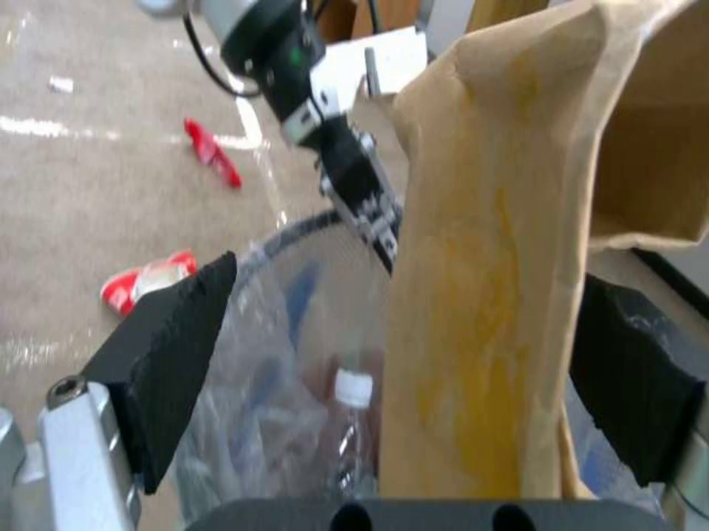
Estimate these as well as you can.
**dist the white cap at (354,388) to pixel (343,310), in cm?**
~5.2cm

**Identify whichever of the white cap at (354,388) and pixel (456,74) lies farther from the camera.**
The white cap at (354,388)

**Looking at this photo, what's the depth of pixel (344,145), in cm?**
~22.7cm

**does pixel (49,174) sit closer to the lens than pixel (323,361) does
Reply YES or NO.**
NO

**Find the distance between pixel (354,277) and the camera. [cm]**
~28.1cm

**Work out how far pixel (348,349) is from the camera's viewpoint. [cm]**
~30.0cm

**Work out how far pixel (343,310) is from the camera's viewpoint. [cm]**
~29.0cm

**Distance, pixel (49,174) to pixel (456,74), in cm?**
~102.5cm

